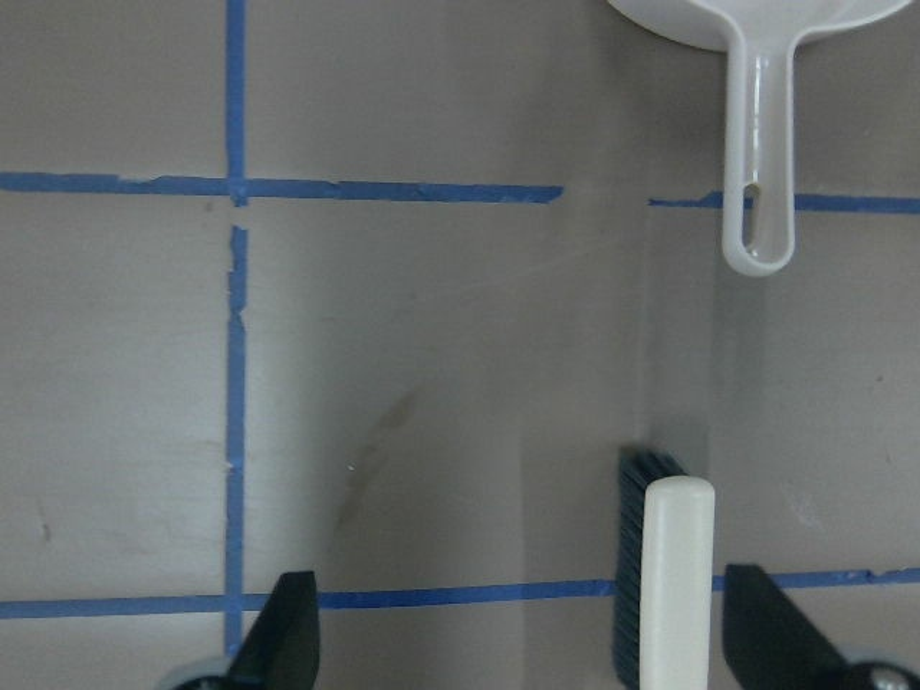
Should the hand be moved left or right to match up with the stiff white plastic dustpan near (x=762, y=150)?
right
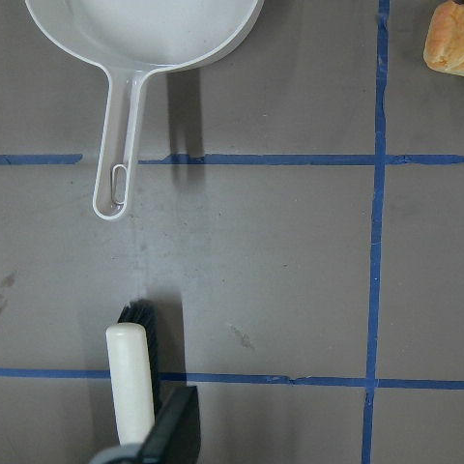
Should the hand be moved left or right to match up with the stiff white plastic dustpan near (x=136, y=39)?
left
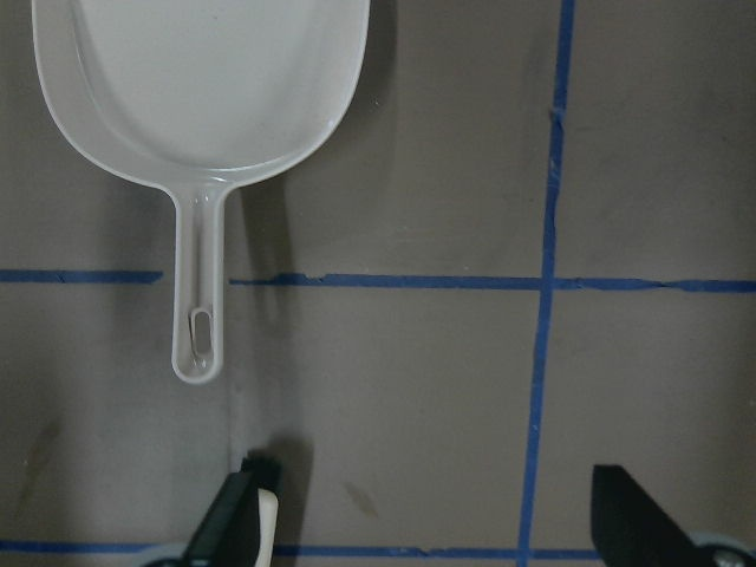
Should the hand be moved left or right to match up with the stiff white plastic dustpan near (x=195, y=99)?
left
